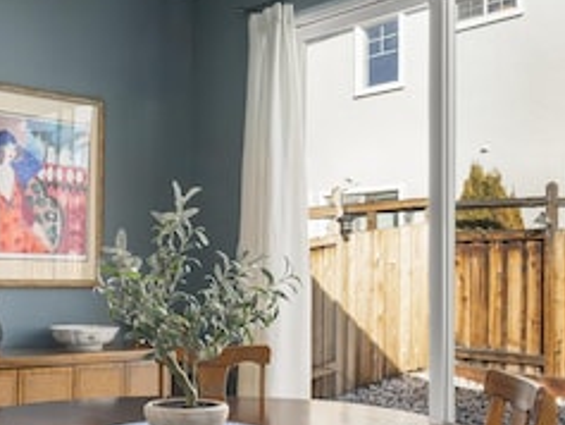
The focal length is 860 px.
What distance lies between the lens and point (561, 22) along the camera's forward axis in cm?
345

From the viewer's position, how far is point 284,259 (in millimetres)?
4088

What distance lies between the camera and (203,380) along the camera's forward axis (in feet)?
10.1

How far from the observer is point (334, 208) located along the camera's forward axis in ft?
13.8

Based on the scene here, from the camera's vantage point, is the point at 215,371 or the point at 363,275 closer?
the point at 215,371

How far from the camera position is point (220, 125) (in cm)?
467

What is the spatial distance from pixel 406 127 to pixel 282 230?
30.0 inches

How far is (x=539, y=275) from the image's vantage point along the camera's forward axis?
342 cm

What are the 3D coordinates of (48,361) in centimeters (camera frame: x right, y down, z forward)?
(-98, 62, 349)

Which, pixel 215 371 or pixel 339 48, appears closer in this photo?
pixel 215 371

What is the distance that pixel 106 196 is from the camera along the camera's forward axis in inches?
172

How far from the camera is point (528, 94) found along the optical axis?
349 cm

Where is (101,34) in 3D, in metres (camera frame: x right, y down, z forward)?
(-0.93, -0.90, 4.43)

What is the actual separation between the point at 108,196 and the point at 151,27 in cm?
97

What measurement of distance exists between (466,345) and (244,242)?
4.06 ft

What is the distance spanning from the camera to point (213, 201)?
467 cm

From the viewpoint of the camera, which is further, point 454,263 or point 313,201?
point 313,201

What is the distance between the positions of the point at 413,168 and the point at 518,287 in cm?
69

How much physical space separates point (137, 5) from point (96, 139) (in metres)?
0.79

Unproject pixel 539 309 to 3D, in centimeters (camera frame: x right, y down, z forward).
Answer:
(100, 38, 342)

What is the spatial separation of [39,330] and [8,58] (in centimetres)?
130
